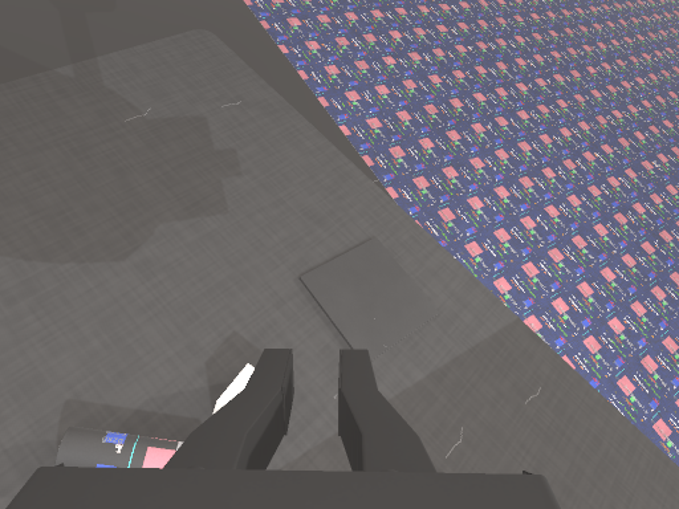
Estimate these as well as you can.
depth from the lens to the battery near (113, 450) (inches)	9.7
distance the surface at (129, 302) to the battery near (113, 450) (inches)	3.7
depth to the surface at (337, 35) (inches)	82.3
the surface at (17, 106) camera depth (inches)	14.3
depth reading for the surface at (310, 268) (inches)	14.3
